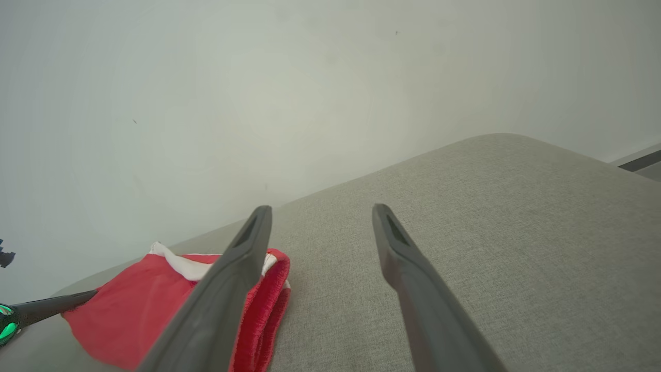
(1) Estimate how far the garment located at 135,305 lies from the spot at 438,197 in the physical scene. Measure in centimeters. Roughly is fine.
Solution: I get 40 cm.
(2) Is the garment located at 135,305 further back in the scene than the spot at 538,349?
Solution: yes
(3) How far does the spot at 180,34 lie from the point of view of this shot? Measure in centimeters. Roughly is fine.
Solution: The spot at 180,34 sits about 48 cm away.
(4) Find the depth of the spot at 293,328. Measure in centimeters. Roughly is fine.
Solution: Approximately 22 cm.
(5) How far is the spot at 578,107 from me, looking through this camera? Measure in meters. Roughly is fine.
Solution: Depth: 0.57 m.
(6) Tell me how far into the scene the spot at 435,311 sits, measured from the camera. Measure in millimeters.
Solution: Estimated at 65 mm.
